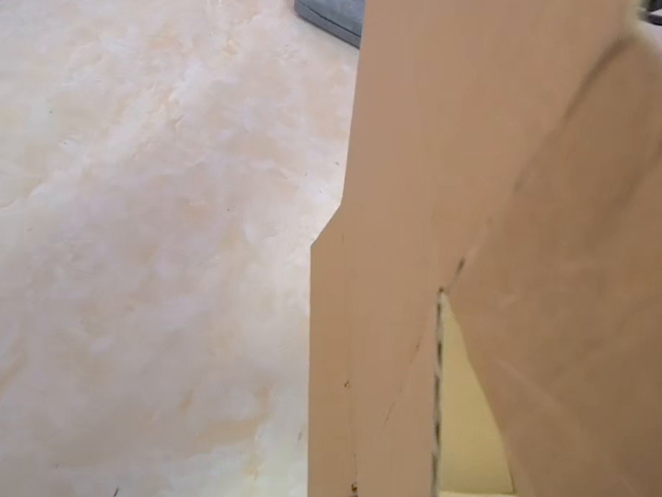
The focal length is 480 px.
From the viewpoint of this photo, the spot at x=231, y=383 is 16.7 in away.
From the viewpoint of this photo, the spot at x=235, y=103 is 23.9 in away.
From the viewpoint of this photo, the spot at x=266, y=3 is 28.4 in away.
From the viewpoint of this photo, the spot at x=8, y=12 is 25.8 in away.
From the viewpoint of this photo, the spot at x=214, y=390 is 16.6 in away.
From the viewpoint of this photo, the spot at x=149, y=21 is 26.6 in away.
